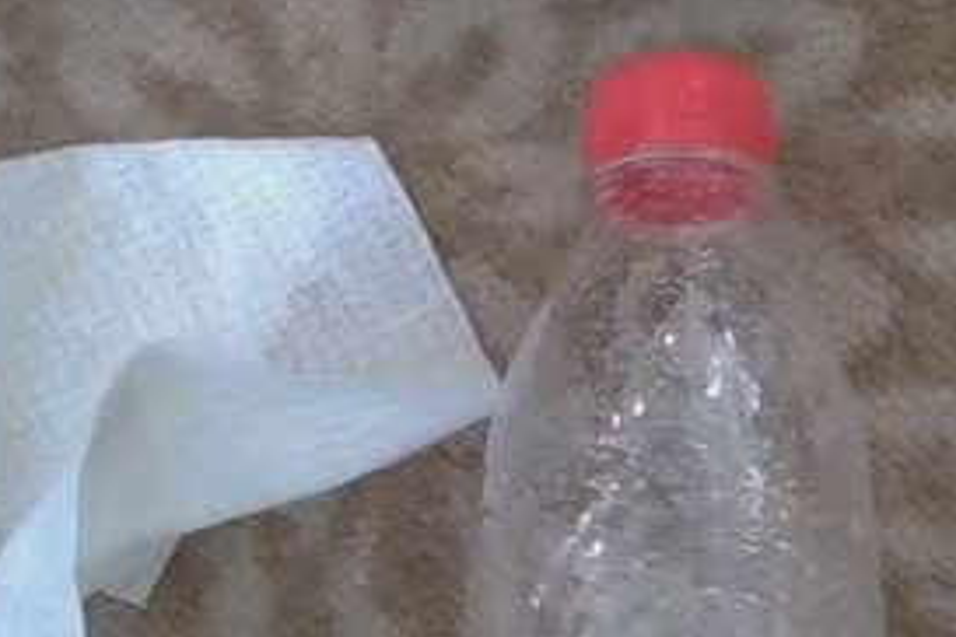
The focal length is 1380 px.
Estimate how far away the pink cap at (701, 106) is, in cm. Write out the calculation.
Physical size ≈ 3.1 cm
Edges: (585, 109), (771, 105)
Apparent size = √((771 − 585)² + (109 − 105)²) = 186 px
Distance from the camera = focal length × physical size ÷ apparent size = 1380 × 3.1 ÷ 186 = 23.0 cm
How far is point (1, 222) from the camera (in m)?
0.24
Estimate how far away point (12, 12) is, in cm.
26.6
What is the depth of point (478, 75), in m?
0.26
